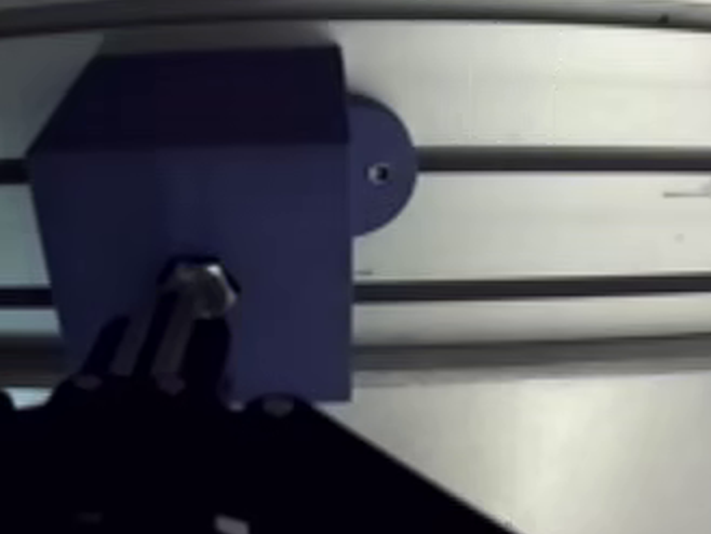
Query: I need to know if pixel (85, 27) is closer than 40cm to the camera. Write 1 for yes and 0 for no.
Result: 1
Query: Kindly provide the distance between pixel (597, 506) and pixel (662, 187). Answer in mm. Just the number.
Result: 149
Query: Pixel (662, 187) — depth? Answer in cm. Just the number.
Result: 27
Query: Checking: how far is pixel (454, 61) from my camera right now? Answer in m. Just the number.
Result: 0.24
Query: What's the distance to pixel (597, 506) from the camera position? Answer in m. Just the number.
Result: 0.34
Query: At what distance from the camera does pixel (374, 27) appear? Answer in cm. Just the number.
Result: 23
